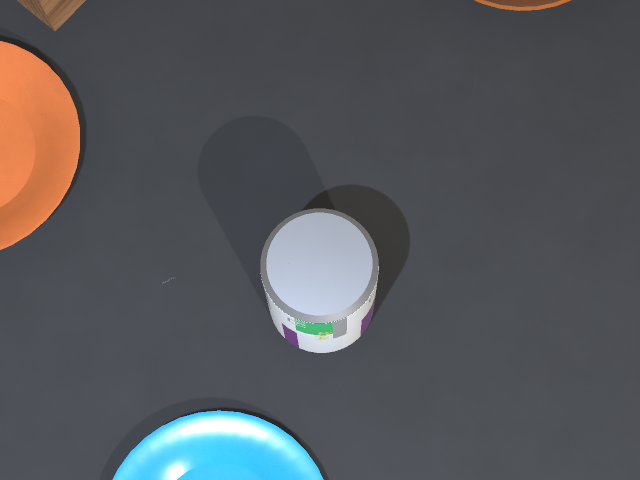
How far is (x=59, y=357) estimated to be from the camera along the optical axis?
84.9 centimetres

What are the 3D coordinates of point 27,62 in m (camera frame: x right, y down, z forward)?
(-0.215, -0.130, 0.887)

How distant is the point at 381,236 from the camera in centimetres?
86.9

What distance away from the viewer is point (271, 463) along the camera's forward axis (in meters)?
0.82

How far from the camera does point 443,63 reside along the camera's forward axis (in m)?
0.90

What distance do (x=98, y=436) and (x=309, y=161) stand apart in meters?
0.25

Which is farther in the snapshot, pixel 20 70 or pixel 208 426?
pixel 20 70

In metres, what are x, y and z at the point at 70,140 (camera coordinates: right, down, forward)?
(-0.180, -0.072, 0.871)

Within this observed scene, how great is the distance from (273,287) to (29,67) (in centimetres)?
28.0

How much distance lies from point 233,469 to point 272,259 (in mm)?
163

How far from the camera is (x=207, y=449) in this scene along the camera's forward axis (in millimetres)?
821

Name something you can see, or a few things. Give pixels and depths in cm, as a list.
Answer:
- can [320, 279]: 74.8 cm

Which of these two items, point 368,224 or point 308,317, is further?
point 368,224

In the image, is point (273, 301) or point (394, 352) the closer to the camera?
point (273, 301)

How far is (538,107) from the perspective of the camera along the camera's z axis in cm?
89.4

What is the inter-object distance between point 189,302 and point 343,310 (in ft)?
0.52

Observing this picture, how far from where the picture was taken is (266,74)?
0.90m

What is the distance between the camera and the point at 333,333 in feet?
2.56
